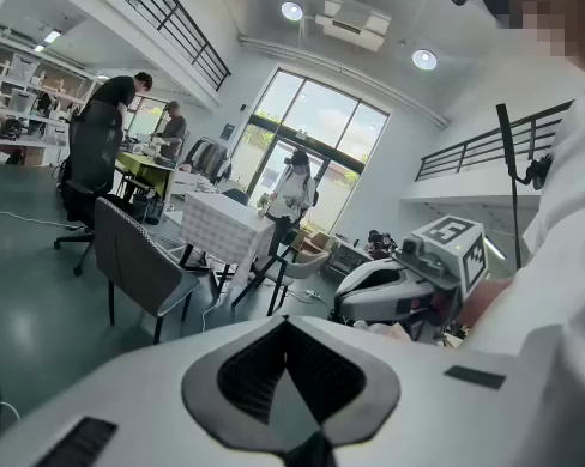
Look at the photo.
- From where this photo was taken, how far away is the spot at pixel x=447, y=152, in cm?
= 313.7
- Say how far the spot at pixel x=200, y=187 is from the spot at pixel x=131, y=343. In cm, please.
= 351.1
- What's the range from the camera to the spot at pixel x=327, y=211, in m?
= 4.732
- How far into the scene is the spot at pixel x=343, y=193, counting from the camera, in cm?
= 463.3
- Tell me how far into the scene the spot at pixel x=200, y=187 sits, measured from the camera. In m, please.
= 3.618
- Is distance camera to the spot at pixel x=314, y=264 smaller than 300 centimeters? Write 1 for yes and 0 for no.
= 1
